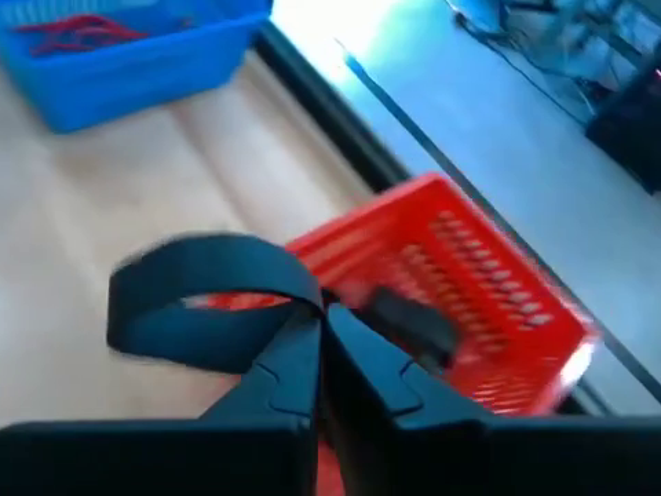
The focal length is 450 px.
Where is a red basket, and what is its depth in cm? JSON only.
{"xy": [416, 243], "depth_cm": 25.7}
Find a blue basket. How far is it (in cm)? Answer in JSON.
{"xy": [86, 87], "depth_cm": 23.4}
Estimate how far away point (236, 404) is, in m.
0.061
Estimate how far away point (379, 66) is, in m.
2.057
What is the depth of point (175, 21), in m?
0.332
